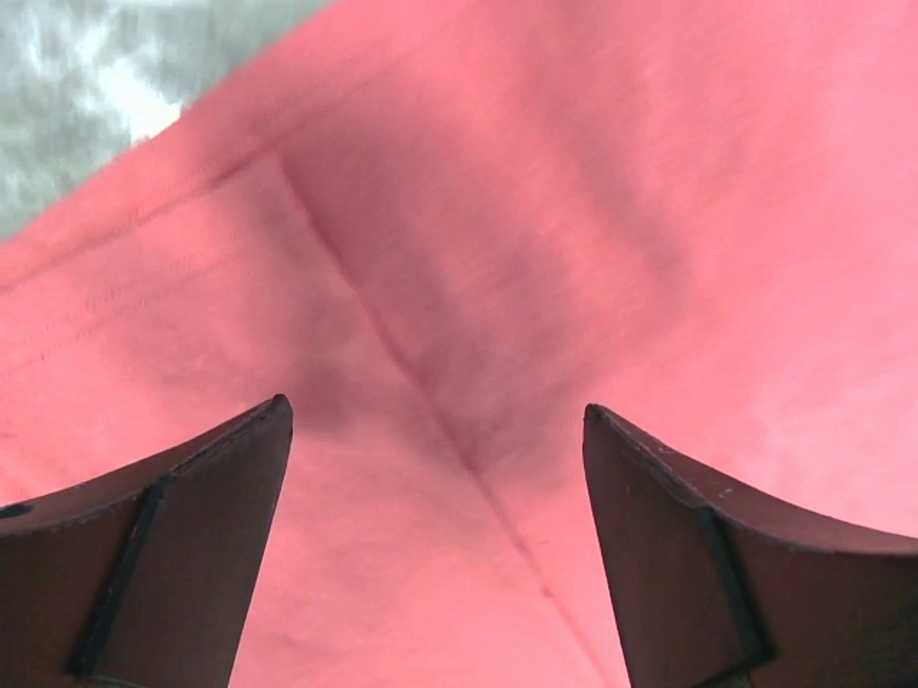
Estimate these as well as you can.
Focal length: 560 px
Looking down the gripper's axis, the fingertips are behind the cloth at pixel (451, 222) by 5.8 cm.
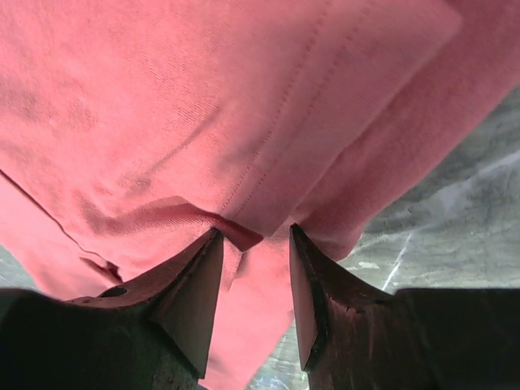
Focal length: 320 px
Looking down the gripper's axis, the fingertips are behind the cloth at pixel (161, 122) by 1.4 cm.
